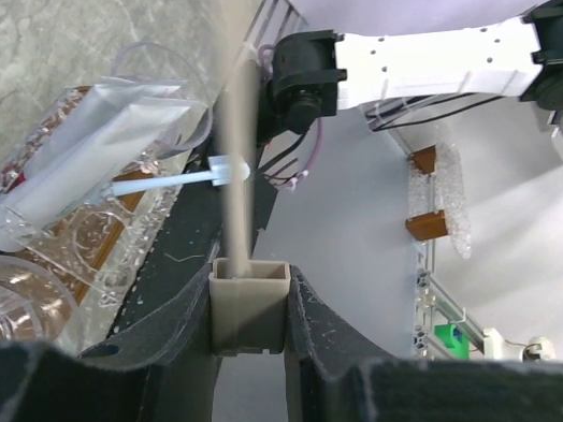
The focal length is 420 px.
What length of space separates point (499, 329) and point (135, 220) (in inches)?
65.61

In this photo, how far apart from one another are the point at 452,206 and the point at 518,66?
1.404ft

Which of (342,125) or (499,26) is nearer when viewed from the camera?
(499,26)

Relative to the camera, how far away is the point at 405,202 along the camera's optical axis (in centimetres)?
84.2

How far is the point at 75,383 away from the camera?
0.04 metres

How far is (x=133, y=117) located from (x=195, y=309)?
127 mm

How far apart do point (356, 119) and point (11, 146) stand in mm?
578

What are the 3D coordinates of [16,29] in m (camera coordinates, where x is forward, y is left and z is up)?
(0.356, 0.227, 0.156)

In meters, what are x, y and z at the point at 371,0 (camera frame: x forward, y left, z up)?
(0.661, -0.139, 0.326)

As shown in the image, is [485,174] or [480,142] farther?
[485,174]

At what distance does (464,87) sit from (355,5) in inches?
12.35

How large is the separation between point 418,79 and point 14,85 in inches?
14.56

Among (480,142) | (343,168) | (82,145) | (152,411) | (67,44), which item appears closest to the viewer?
(152,411)

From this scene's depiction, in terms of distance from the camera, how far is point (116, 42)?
0.43 meters

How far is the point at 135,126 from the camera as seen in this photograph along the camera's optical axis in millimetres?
202

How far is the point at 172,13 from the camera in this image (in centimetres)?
50.1

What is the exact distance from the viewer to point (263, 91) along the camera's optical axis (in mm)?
479

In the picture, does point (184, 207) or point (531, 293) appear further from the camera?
point (531, 293)

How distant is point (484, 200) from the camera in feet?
3.55

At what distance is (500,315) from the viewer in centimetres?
151.7

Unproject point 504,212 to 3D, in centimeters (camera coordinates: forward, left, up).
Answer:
(111.0, -58.4, -0.3)

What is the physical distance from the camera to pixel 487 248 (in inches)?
48.81

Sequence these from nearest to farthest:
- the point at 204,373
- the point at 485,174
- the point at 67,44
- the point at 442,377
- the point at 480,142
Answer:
the point at 442,377
the point at 204,373
the point at 67,44
the point at 480,142
the point at 485,174
